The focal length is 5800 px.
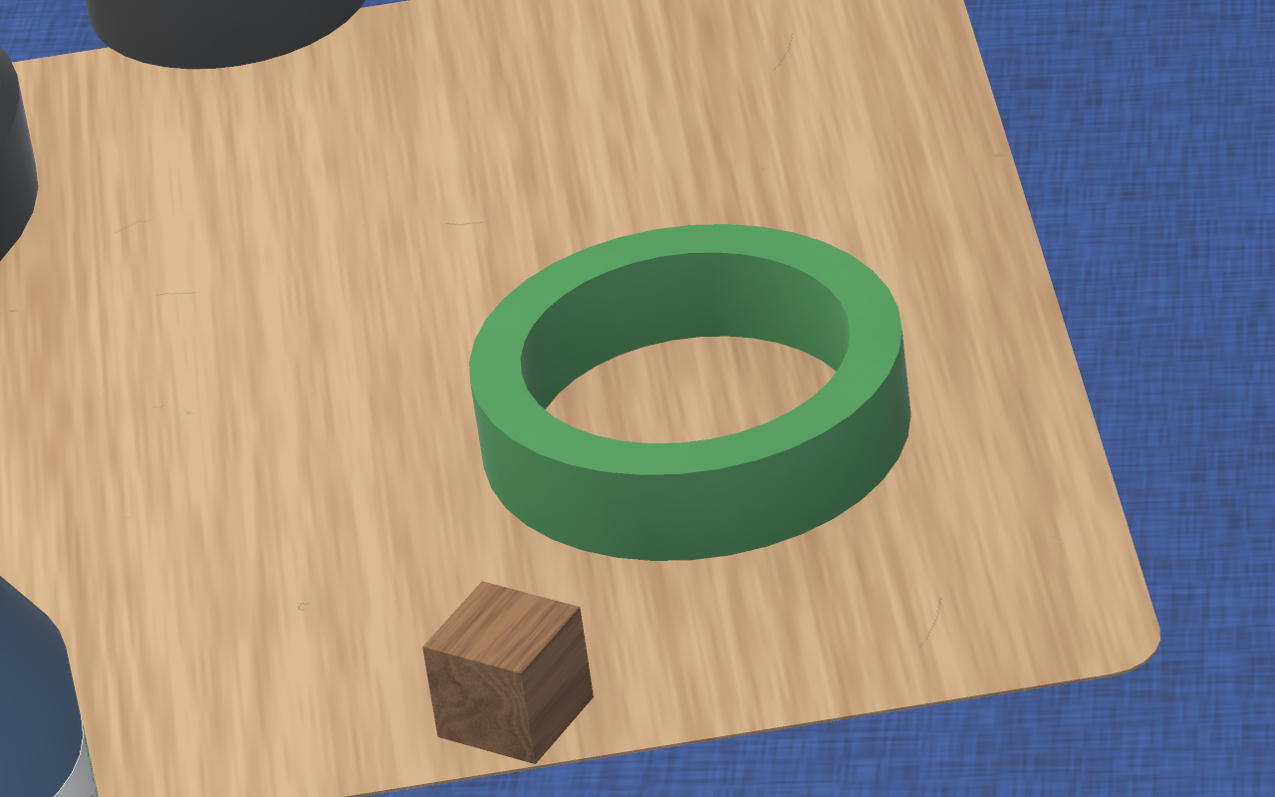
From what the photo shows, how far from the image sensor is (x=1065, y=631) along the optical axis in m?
1.266

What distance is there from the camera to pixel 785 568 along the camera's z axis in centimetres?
129.6

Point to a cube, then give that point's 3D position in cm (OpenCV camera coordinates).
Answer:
(508, 671), at (-2.7, 5.8, 123.7)

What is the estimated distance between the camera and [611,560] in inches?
51.42

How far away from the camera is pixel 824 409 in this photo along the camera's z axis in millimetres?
1303

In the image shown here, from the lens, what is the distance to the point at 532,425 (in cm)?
131.1

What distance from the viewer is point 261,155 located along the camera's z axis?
4.797ft

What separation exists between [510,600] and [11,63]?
0.267 meters

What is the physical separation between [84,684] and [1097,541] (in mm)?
228

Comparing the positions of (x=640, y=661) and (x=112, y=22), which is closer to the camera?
(x=640, y=661)

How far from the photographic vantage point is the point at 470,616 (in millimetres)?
1253

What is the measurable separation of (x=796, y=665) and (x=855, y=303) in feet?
0.351

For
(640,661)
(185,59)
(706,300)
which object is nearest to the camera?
(640,661)

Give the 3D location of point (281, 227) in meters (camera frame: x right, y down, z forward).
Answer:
(-0.088, -0.042, 1.434)

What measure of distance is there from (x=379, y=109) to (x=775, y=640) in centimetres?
25.4

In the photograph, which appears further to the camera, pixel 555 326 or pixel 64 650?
pixel 555 326

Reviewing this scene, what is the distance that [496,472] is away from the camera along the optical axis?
1.324 metres

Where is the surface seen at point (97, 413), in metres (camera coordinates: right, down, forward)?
(-0.128, 0.004, 1.377)
